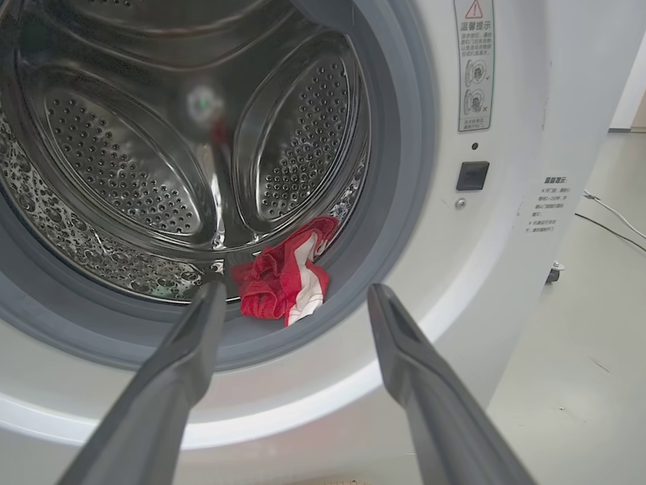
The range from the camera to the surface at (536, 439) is 59 cm.
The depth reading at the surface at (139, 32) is 45 cm.
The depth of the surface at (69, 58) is 45 cm.
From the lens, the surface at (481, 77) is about 23 cm away.
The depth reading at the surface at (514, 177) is 26 cm.
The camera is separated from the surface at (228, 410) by 31 cm.
